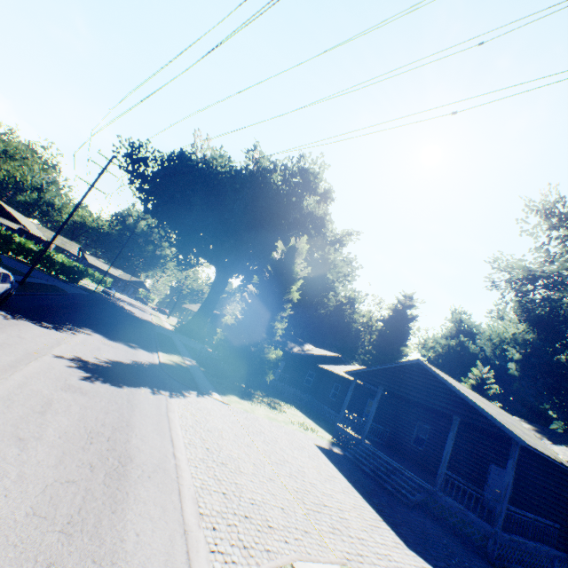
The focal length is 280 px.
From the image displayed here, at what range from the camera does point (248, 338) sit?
22.9m

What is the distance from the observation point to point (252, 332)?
23.0 meters

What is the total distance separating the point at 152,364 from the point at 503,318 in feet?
249

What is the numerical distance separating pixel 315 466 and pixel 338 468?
2.12 meters

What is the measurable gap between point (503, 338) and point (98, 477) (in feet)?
117

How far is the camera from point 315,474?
35.9 feet

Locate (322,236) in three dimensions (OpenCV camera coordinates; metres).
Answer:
(8.14, -10.01, 59.84)

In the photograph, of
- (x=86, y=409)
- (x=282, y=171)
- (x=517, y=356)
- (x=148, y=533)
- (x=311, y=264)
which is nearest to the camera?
(x=148, y=533)

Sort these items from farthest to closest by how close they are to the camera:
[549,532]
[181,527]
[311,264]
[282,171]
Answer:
1. [282,171]
2. [311,264]
3. [549,532]
4. [181,527]

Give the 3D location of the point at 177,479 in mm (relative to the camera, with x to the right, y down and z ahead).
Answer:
(-2349, 4299, 6238)

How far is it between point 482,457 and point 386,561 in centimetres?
1311

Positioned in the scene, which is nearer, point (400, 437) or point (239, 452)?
point (239, 452)

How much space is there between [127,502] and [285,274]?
2044cm

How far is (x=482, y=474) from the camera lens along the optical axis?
15953 mm

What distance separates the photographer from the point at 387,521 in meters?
9.72

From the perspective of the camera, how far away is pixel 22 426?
5.58 meters

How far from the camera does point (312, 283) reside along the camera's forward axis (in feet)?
175

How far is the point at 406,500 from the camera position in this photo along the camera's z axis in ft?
41.6

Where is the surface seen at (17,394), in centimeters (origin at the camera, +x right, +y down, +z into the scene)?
(-620, 257, 660)

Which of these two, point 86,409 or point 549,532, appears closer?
point 86,409

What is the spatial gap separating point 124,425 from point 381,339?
167 feet

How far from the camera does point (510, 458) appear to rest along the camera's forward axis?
451 inches

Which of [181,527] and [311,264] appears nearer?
[181,527]
